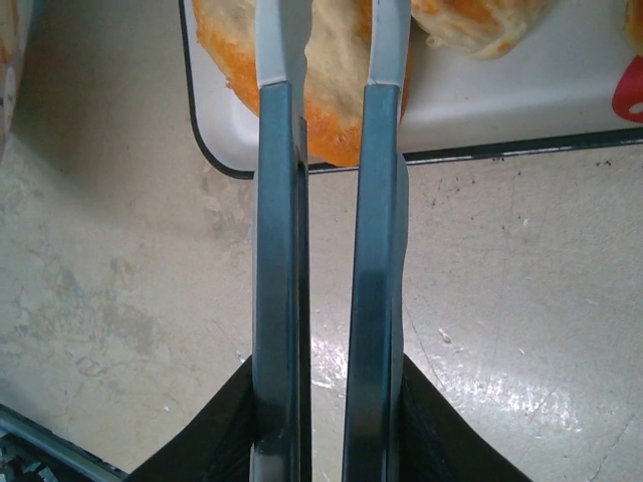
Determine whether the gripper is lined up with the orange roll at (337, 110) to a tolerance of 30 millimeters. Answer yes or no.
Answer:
No.
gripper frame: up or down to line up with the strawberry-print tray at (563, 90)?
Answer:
Go up.
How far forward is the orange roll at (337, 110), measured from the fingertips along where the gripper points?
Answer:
That'd be 10.9 centimeters.
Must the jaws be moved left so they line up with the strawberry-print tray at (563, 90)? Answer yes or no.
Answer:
No.
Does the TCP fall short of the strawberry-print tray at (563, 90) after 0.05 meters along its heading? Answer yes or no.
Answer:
Yes.
